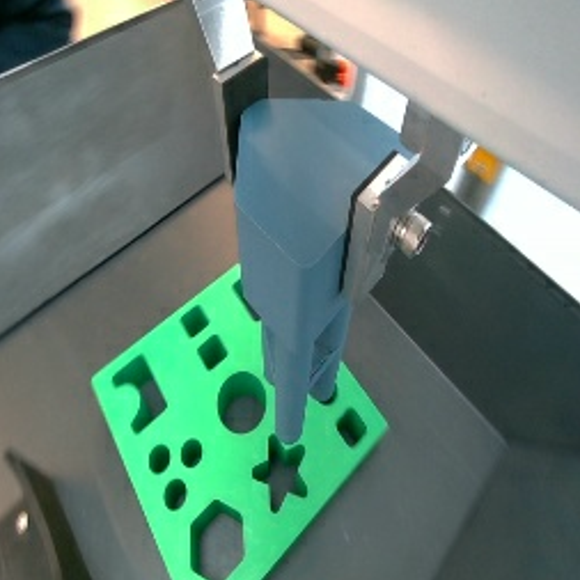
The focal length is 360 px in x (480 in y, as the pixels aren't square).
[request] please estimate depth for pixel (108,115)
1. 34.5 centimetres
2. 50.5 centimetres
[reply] 2
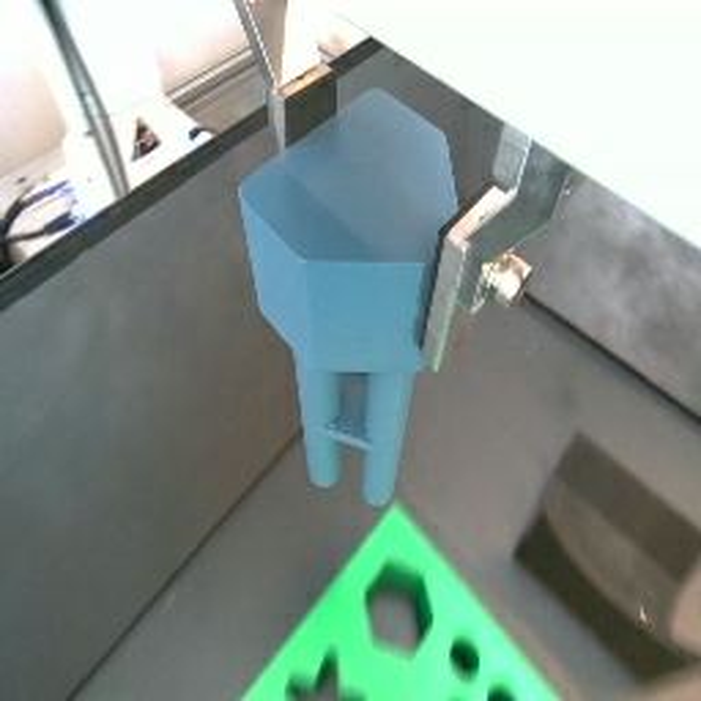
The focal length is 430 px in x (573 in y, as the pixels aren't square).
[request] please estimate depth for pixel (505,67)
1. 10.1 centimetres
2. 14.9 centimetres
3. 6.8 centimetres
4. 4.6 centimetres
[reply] 3
